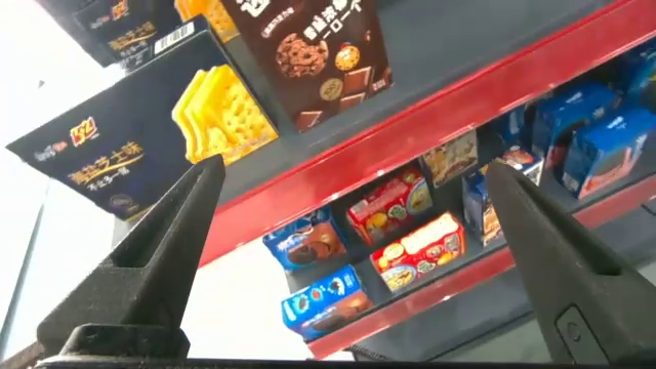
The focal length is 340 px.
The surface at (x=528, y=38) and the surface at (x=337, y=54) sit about 15.1 cm from each other.
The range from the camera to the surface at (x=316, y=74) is 24.8 cm.
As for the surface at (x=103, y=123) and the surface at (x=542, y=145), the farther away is the surface at (x=542, y=145).
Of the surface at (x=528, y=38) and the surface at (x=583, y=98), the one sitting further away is the surface at (x=583, y=98).
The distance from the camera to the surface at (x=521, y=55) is 25.6 cm.
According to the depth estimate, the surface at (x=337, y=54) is 24.3 cm from the camera.
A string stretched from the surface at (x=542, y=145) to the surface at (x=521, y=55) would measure 39.0 cm.
